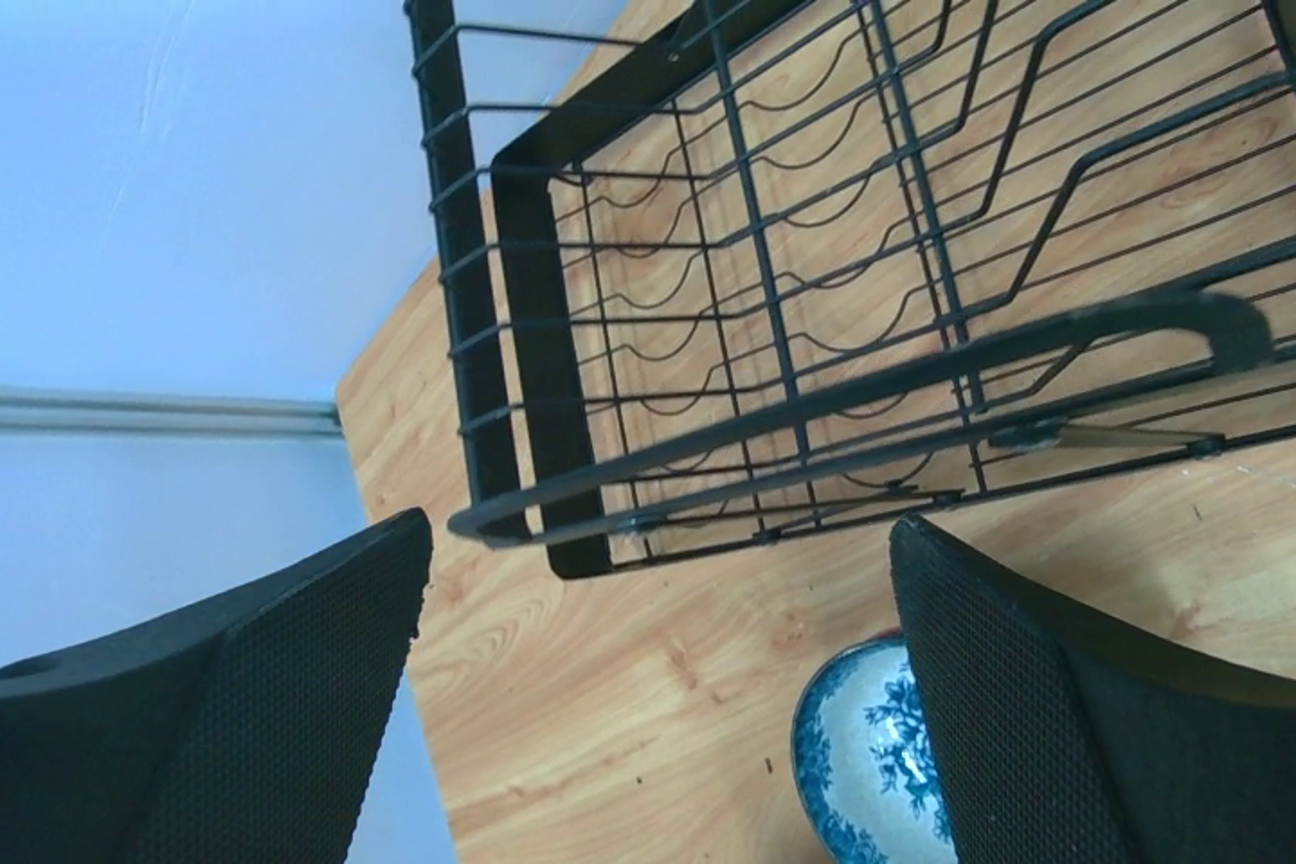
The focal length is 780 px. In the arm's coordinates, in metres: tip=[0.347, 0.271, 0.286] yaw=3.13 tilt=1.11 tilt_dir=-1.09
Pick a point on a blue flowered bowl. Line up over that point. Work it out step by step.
Blue flowered bowl: pixel (863, 765)
Going straight down, the gripper lands at: (1090, 492)
Error right in the picture ≈ -0.073 m
Error up in the picture ≈ -0.119 m
Picture right, in the arm's axes = (cos(yaw), sin(yaw)) = (cos(3.13), sin(3.13)) = (-1.000, 0.012)
Picture up, in the arm's axes = (-sin(yaw), cos(yaw)) = (-0.012, -1.000)
Move = error right * picture right + error up * picture up = -0.073 * (-1.000, 0.012) + (-0.119) * (-0.012, -1.000) = (0.074, 0.118) m
Target = tip + move = (0.347, 0.271) + (0.074, 0.118) = (0.421, 0.389) m
Distance to move = sqrt(0.074^2 + 0.118^2) = 0.139 m
Lined up to begin with (within 0.02 m)? 0.139 >= 0.02, so no
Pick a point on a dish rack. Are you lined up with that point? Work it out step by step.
Dish rack: pixel (900, 256)
Going straight down, the gripper lands at: (1090, 492)
Error right in the picture ≈ -0.088 m
Error up in the picture ≈ 0.120 m
Picture right, in the arm's axes = (cos(yaw), sin(yaw)) = (cos(3.13), sin(3.13)) = (-1.000, 0.012)
Picture up, in the arm's axes = (-sin(yaw), cos(yaw)) = (-0.012, -1.000)
Move = error right * picture right + error up * picture up = -0.088 * (-1.000, 0.012) + 0.120 * (-0.012, -1.000) = (0.087, -0.121) m
Target = tip + move = (0.347, 0.271) + (0.087, -0.121) = (0.434, 0.150) m
Distance to move = sqrt(0.087^2 + (-0.121)^2) = 0.149 m
Lined up (within 0.02 m)? 0.149 >= 0.02, so no
